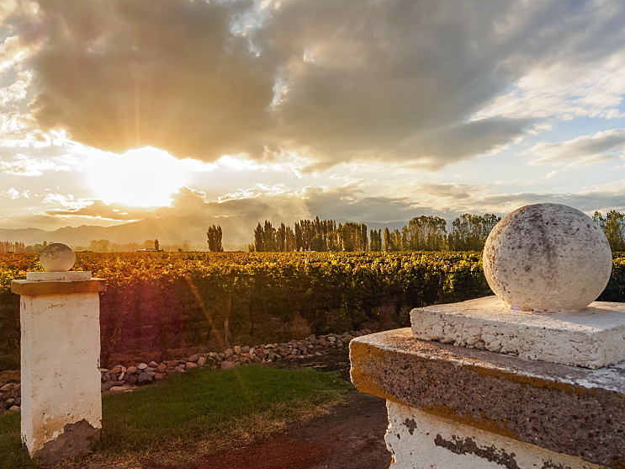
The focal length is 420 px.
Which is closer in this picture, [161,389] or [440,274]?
[161,389]

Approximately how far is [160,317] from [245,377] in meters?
2.46

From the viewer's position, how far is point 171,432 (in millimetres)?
5553

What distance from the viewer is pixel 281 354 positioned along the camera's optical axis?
9881 mm

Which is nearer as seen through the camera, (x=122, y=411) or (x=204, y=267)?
(x=122, y=411)

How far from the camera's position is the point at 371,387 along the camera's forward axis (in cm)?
174

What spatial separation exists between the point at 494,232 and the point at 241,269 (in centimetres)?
987

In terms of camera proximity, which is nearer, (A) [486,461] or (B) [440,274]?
(A) [486,461]

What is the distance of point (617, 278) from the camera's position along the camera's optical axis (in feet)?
40.9

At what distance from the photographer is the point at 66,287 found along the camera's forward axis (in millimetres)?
4986

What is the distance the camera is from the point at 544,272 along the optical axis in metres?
1.60

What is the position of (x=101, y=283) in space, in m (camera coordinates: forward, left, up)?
(5.20, 2.54, -0.60)

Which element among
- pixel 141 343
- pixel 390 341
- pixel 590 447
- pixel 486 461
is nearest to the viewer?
pixel 590 447

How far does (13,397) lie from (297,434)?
4983mm

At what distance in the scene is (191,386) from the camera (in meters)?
7.39

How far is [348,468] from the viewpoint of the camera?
15.2 feet

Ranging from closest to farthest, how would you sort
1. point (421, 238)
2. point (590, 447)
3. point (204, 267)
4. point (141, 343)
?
point (590, 447) < point (141, 343) < point (204, 267) < point (421, 238)

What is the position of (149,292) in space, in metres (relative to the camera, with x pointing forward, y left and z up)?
(8.77, 3.33, -1.21)

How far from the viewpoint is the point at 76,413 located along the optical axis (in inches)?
201

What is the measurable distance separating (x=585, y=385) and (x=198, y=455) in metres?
4.91

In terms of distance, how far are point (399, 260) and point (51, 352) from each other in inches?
519

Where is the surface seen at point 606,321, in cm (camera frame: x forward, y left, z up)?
(147, -108, -32)

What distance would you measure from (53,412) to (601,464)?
556 centimetres
